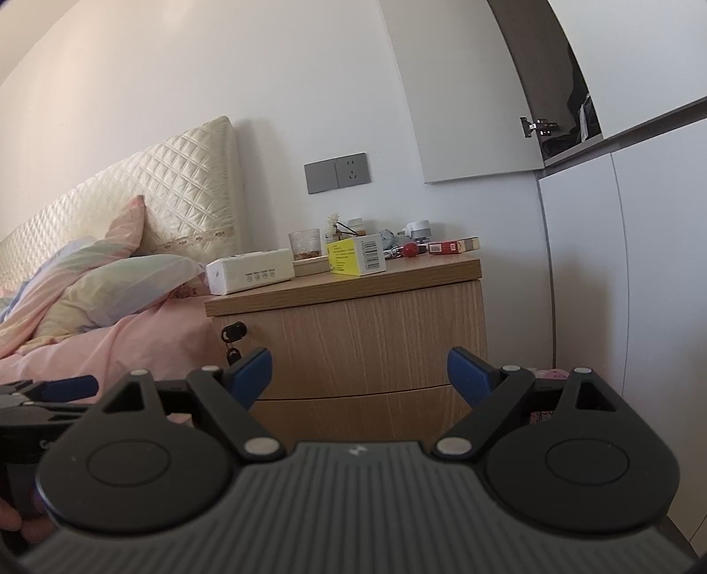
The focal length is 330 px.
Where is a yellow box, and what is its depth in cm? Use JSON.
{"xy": [357, 256], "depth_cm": 43.9}
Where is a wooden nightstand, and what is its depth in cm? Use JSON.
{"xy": [359, 349], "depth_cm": 45.0}
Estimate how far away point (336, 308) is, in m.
0.45
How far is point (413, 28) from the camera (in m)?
0.77
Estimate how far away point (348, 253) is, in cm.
46.8
